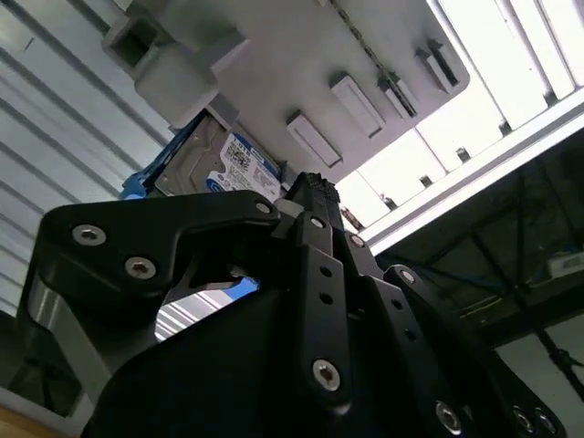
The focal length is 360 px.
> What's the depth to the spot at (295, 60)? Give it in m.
Close to 0.283 m.
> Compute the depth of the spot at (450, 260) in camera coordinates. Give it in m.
Looks like 1.371 m.
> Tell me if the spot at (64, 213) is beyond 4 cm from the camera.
Yep.
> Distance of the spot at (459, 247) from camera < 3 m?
Yep.
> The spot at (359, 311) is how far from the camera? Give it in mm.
Roughly 98 mm.
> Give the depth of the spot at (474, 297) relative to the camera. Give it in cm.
The camera is 145.7 cm from the spot at (474, 297).
